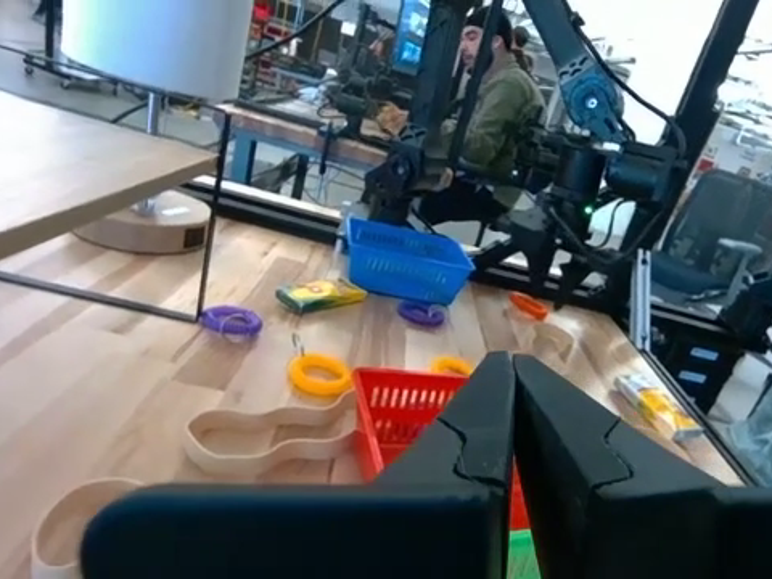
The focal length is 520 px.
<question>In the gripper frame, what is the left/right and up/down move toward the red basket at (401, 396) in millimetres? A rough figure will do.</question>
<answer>left by 54, down by 144</answer>
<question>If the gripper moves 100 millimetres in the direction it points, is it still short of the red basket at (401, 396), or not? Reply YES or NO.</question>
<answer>YES.</answer>
